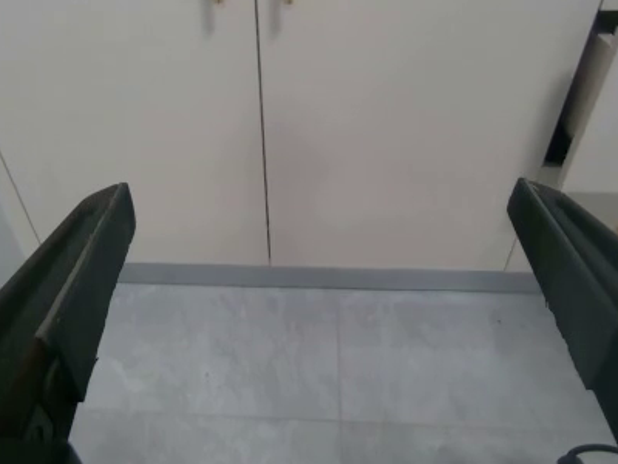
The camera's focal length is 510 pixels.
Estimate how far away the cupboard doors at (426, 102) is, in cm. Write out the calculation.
Real size ~ 38.6 cm
Edges: (264, 102), (561, 102)
Size in the image = 561 - 264 = 297 px
Distance = focal length * real size / size in the image = 510 * 38.6 / 297 = 66.3 cm
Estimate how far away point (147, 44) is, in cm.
61.8
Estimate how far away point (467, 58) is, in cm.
62.0
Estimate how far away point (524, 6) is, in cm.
57.9
